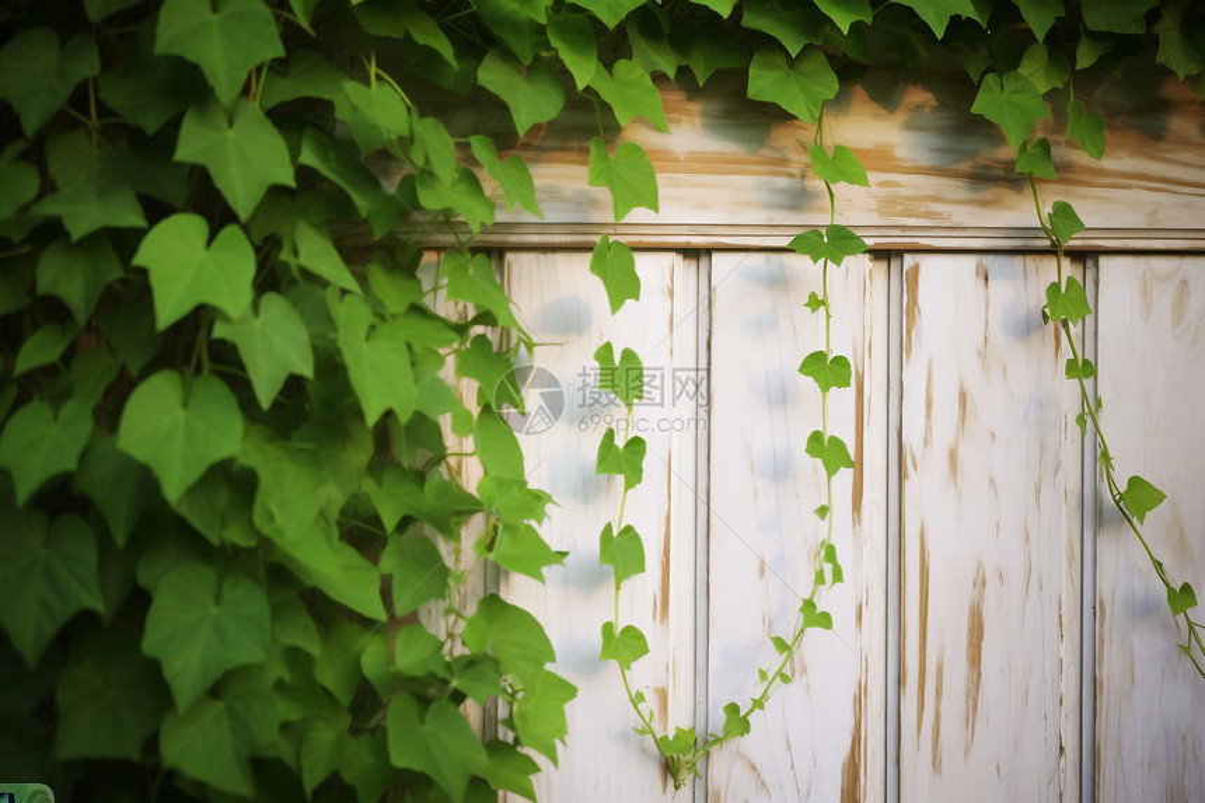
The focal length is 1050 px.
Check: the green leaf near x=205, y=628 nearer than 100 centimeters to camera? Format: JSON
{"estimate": true}
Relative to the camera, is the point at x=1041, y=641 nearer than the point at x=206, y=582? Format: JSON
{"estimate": false}
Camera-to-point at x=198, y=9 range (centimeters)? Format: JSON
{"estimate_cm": 71.8}
